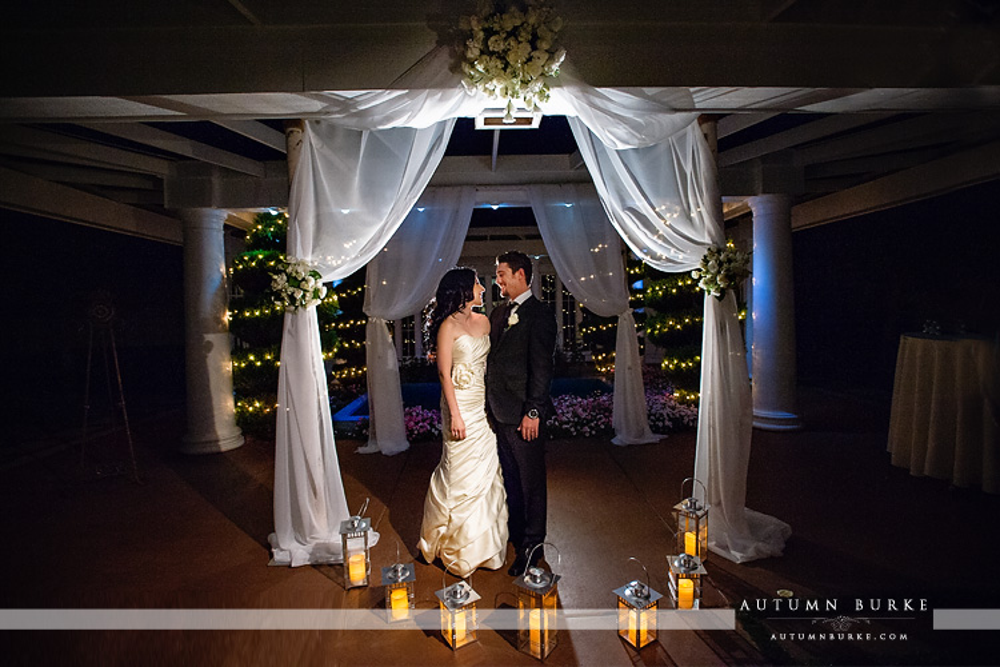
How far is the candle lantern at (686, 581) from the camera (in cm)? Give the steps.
Opposite edges: (686, 553), (686, 609)
Physical size ≈ 28.3 cm
Size in the image = 609 - 553 = 56 px
Focal length ≈ 490 px
Depth = focal length × physical size / size in the image = 490 × 28.3 / 56 = 247.6 cm
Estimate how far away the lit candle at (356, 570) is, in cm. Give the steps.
Opposite edges: (356, 553), (358, 586)
Physical size ≈ 18.7 cm
Size in the image = √((358 - 356)² + (586 - 553)²) = 33 px
Depth = focal length × physical size / size in the image = 490 × 18.7 / 33 = 277.7 cm
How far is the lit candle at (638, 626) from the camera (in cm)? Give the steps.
Opposite edges: (638, 610), (638, 648)
Physical size ≈ 17.0 cm
Size in the image = 648 - 610 = 38 px
Depth = focal length × physical size / size in the image = 490 × 17.0 / 38 = 219.2 cm
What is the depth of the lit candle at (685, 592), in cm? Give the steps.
Opposite edges: (686, 578), (686, 609)
Physical size ≈ 16.0 cm
Size in the image = 609 - 578 = 31 px
Depth = focal length × physical size / size in the image = 490 × 16.0 / 31 = 252.9 cm
